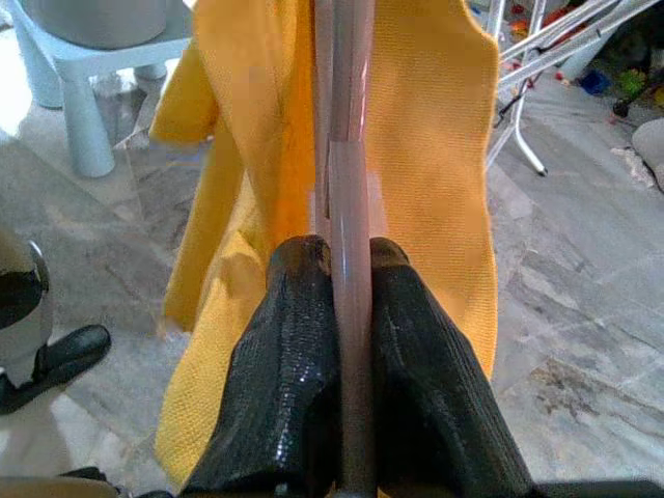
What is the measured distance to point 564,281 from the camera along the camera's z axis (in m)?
1.184

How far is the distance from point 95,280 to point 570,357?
1.101 meters

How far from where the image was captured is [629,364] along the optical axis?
1.100 meters

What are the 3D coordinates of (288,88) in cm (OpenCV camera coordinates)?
(-1.1, -4.2, 11.5)

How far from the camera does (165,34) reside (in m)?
0.813

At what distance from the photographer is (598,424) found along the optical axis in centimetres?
98.0

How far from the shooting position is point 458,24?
0.126 m

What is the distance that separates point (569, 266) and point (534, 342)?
0.314 metres

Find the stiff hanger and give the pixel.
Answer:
[347, 136]

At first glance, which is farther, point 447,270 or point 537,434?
point 537,434

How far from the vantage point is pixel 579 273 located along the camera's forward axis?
1219 millimetres

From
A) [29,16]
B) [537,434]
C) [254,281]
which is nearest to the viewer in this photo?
[254,281]

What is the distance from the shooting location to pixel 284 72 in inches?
4.47

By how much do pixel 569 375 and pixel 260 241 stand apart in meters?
1.132

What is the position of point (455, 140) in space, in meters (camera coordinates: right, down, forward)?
(0.040, -0.034, 0.136)

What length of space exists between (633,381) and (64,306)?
1.319 meters

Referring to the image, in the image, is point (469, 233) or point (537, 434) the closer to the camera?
point (469, 233)

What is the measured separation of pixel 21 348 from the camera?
0.528 meters
